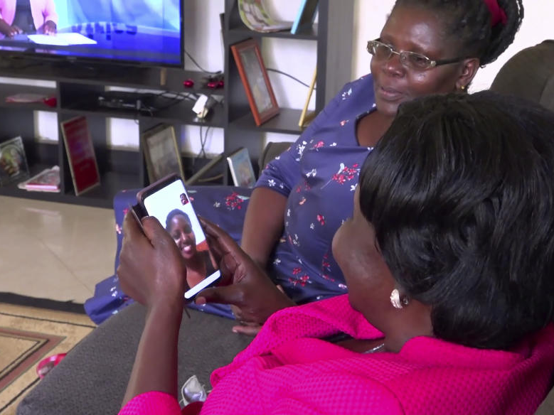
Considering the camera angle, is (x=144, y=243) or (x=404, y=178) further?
(x=144, y=243)

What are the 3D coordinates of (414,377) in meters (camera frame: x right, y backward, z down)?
(0.13, -0.74, 0.16)

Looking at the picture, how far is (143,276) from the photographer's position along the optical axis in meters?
1.09

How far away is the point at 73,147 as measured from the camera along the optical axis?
345 centimetres

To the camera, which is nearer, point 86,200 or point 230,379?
point 230,379

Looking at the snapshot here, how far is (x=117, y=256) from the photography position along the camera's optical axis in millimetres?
1899

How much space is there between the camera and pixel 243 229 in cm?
175

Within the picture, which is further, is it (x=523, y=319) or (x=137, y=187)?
(x=137, y=187)

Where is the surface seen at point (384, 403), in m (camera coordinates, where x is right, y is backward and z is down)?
(0.10, -0.70, 0.18)

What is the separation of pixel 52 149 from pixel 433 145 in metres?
3.36

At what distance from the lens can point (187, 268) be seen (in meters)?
1.30

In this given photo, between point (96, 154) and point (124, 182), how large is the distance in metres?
0.22

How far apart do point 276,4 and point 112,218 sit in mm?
1134

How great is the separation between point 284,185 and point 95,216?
5.76 ft

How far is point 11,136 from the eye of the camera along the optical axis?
12.2 feet

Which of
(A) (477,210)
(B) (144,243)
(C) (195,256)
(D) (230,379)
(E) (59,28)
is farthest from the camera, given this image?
(E) (59,28)

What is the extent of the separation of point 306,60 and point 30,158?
1479mm

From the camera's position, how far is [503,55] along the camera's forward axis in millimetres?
3057

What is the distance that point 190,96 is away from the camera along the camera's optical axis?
3.55m

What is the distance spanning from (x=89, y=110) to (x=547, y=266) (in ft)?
9.40

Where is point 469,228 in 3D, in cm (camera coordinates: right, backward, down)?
(17, -71, 2)

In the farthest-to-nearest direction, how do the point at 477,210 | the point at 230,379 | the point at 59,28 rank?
1. the point at 59,28
2. the point at 230,379
3. the point at 477,210

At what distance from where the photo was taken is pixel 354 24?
3221 mm
